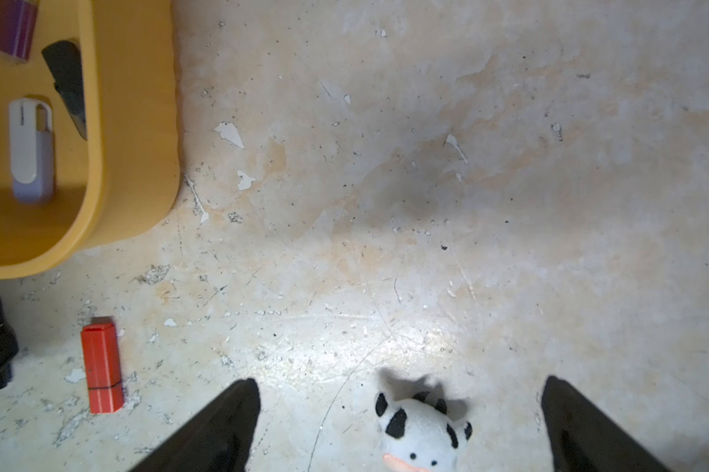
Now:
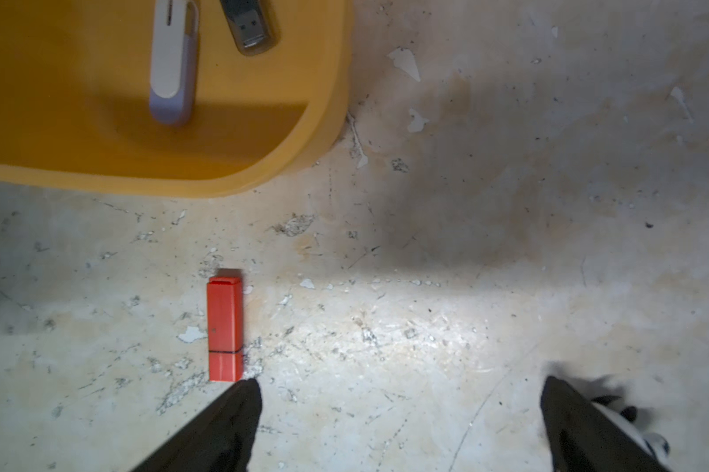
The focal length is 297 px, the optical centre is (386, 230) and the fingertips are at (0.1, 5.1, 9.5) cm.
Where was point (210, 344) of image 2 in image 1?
[88, 382]
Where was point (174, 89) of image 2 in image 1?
[32, 176]
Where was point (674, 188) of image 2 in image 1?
[460, 216]
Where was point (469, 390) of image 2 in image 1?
[316, 399]
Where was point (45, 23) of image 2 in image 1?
out of view
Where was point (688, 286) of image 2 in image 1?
[482, 294]
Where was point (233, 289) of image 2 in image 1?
[104, 334]
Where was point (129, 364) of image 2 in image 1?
[25, 406]
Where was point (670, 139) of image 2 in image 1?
[451, 177]
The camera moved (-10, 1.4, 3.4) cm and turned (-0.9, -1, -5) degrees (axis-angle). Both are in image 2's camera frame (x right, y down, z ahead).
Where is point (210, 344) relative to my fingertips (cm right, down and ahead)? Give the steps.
In image 1: (88, 382)
Lens distortion: small
Corrected for the turn = (88, 382) rotated by (0.9, 1, 5) degrees = (89, 348)
Disparity in x = 89 − 210 = -121 px
Pixels from centre = 89 − 386 = -297 px
Depth = (focal length × move right − pixels from centre × move ahead) / disparity = (297 × (-10) − (-297) × 3.4) / (-121) = (-2970 − (-1009.8)) / (-121) = -1960.2 / (-121) = 16.2 cm
Right of the camera ≈ -9.7 cm
Down from the camera ≈ 5.8 cm
From the fingertips = (right, down, depth) − fingertips = (-9.7, 5.8, 16.2) − (0.1, 5.1, 9.5) = (-9.8, 0.7, 6.7) cm
If I closed now, would that point be between the fingertips? no
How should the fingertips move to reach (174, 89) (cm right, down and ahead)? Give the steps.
In image 1: (32, 176)
Lens distortion: small
Corrected for the turn = (32, 176) rotated by (0.9, 1, 5) degrees = (49, 142)
Disparity in x = 49 − 174 = -125 px
Pixels from centre = 49 − 386 = -337 px
Depth = (focal length × move right − pixels from centre × move ahead) / disparity = (297 × (-10) − (-337) × 3.4) / (-125) = (-2970 − (-1145.8)) / (-125) = -1824.2 / (-125) = 14.6 cm
Right of the camera ≈ -10.5 cm
Down from the camera ≈ -6.5 cm
From the fingertips = (right, down, depth) − fingertips = (-10.5, -6.5, 14.6) − (0.1, 5.1, 9.5) = (-10.6, -11.6, 5.1) cm
If I closed now, would that point be between the fingertips? no
